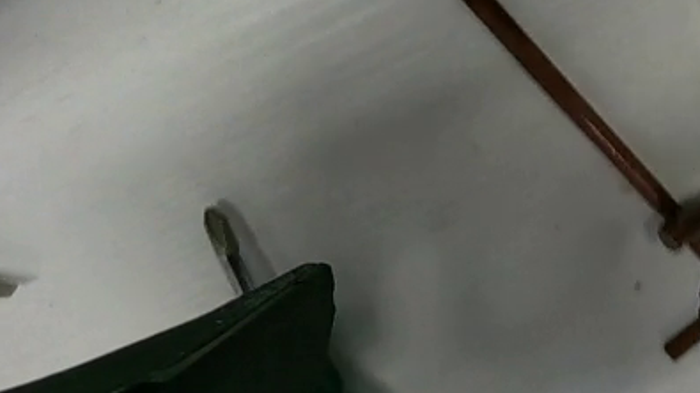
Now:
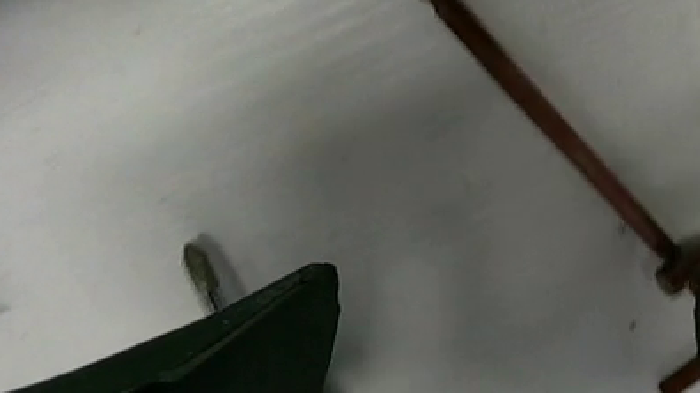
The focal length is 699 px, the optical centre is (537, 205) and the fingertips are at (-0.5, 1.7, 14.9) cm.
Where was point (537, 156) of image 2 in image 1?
[542, 116]
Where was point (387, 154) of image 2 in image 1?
[398, 118]
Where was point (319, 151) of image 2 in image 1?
[333, 116]
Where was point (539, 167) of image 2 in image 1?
[544, 127]
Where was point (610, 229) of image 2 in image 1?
[614, 189]
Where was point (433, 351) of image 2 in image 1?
[444, 322]
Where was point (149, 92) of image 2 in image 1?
[169, 62]
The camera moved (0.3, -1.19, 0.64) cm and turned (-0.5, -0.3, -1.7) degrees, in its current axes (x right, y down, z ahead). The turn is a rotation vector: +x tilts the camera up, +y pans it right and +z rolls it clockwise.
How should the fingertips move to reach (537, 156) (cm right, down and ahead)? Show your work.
Same point in image 1: (542, 116)
Lens distortion: small
With the camera's turn undone = (542, 116) rotated by (0.5, 0.3, 1.7) degrees = (548, 110)
Disparity in y = 110 - 156 = -46 px
Pixels from centre = 110 - 205 = -95 px
Depth = (focal length * move down - pixels from centre * move ahead) / disparity = (699 * (-1.19) - (-95) * 0.64) / (-46) = (-831.81 - (-60.8)) / (-46) = -771.01 / (-46) = 16.8 cm
Right of the camera = (x - centre x) * depth / focal length = (537 - 537) * 16.8 / 699 = 0.0 cm
Down from the camera = (y - centre y) * depth / focal length = (156 - 205) * 16.8 / 699 = -1.2 cm
From the fingertips = (right, down, depth) - fingertips = (0.0, -1.2, 16.8) - (-0.5, 1.7, 14.9) = (0.5, -2.9, 1.9) cm
Between the fingers? no
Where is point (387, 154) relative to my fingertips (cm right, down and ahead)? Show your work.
Same point in image 1: (398, 118)
Lens distortion: small
With the camera's turn undone = (398, 118) rotated by (0.5, 0.3, 1.7) degrees = (404, 108)
Disparity in y = 108 - 154 = -46 px
Pixels from centre = 108 - 205 = -97 px
Depth = (focal length * move down - pixels from centre * move ahead) / disparity = (699 * (-1.19) - (-97) * 0.64) / (-46) = (-831.81 - (-62.08)) / (-46) = -769.73 / (-46) = 16.7 cm
Right of the camera = (x - centre x) * depth / focal length = (387 - 537) * 16.7 / 699 = -3.6 cm
Down from the camera = (y - centre y) * depth / focal length = (154 - 205) * 16.7 / 699 = -1.2 cm
From the fingertips = (right, down, depth) - fingertips = (-3.6, -1.2, 16.7) - (-0.5, 1.7, 14.9) = (-3.1, -2.9, 1.8) cm
Between the fingers? no
